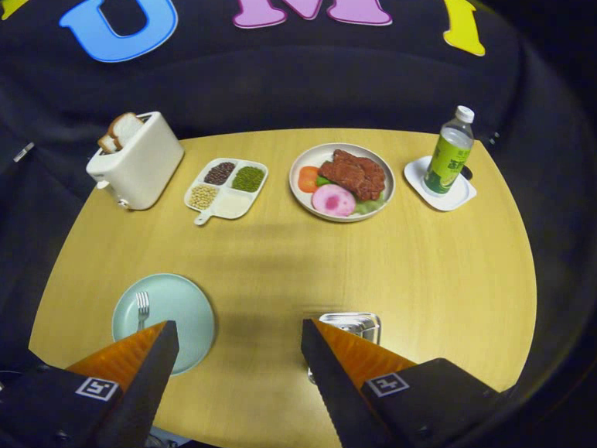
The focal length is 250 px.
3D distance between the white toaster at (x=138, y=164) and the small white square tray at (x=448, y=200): 0.633 m.
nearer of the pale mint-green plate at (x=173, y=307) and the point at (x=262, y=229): The pale mint-green plate at (x=173, y=307).
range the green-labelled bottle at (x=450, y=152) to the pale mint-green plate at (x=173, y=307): 0.539 m.
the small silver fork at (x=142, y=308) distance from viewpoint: 0.354 m.
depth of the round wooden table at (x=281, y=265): 0.405 m.
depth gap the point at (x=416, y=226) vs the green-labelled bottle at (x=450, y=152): 0.084 m.
